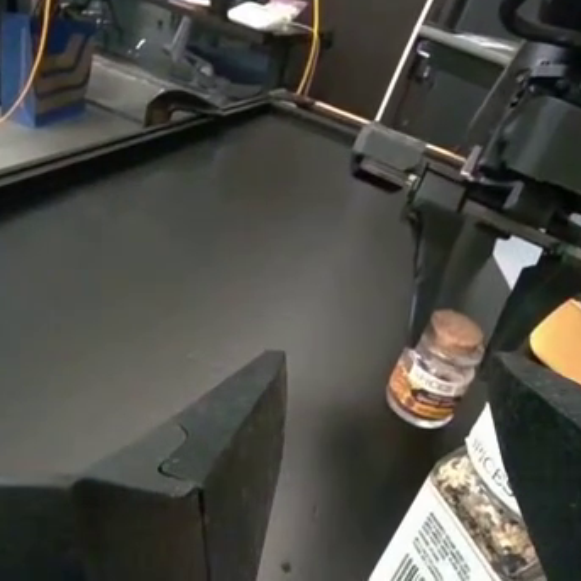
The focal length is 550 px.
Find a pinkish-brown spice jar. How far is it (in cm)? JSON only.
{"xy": [434, 370], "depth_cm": 29.2}
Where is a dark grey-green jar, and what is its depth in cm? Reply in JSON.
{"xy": [471, 512], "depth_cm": 16.7}
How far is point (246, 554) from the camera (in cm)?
7.6
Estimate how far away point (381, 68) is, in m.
2.51
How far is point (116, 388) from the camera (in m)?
0.28
